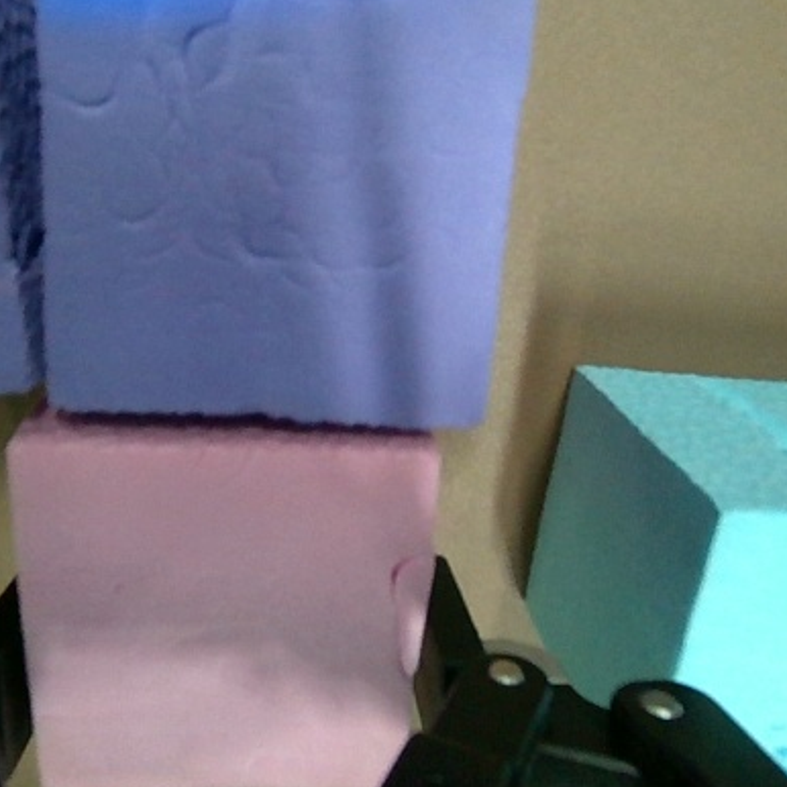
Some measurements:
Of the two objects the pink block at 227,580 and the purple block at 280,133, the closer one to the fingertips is the pink block.
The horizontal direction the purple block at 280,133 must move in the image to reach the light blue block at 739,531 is right.
